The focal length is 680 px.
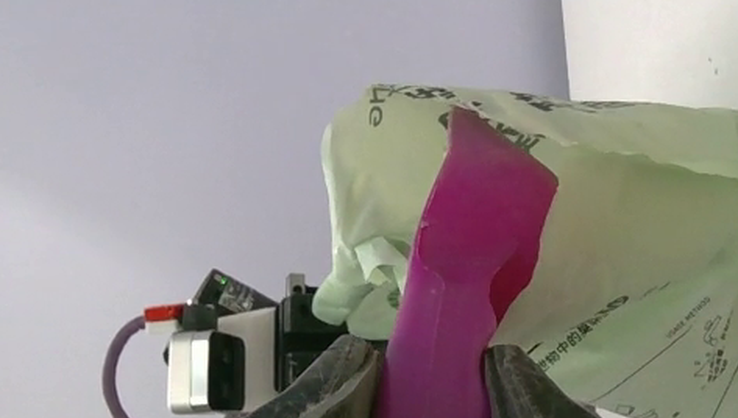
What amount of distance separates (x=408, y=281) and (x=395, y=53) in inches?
29.62

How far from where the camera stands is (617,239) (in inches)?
8.19

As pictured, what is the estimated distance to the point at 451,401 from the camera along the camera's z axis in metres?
0.11

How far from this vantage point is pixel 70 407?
2.866 feet

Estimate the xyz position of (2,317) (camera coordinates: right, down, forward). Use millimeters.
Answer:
(-453, 137, 879)

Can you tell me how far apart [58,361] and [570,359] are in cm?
80.5

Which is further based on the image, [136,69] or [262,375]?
[136,69]

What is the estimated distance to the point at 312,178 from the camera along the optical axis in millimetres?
867

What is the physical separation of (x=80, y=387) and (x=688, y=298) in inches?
32.43

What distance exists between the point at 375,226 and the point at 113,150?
2.505 ft

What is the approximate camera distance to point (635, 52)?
566 millimetres

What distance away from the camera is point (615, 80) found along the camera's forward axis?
628mm

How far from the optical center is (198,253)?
0.87m

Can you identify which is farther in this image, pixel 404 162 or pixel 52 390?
pixel 52 390

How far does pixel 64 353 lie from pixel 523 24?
71.3 cm

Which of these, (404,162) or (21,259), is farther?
(21,259)

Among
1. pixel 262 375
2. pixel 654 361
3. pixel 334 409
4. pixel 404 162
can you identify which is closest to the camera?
pixel 334 409

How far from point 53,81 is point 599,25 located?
652 mm

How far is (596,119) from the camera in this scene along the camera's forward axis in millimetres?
215

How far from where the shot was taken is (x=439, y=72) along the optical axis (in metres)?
0.86

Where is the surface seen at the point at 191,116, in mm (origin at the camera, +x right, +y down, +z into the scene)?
(-217, -113, 875)

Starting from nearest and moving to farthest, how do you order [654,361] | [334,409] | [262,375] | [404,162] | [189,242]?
[334,409], [404,162], [654,361], [262,375], [189,242]

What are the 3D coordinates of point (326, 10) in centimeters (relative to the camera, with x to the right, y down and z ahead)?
(-4.9, -24.7, 87.2)
